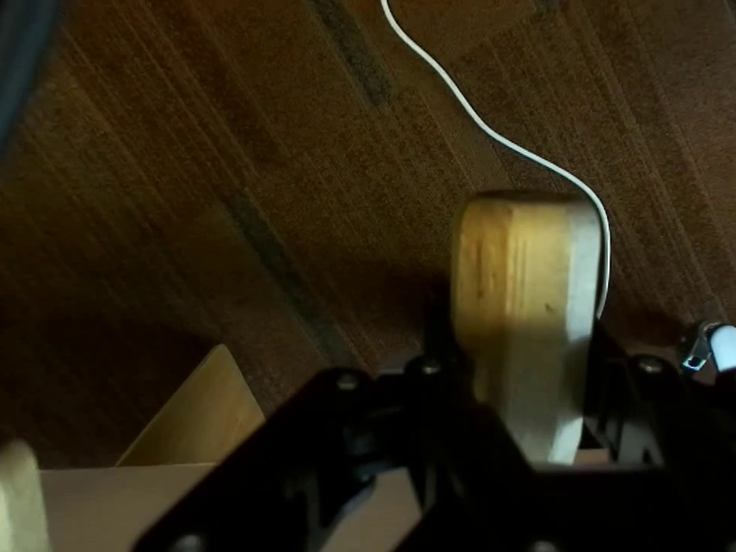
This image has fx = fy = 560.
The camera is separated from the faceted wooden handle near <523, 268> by 0.13 metres.
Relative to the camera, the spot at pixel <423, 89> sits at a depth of 0.95 metres.
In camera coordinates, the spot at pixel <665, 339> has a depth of 1.09 metres.
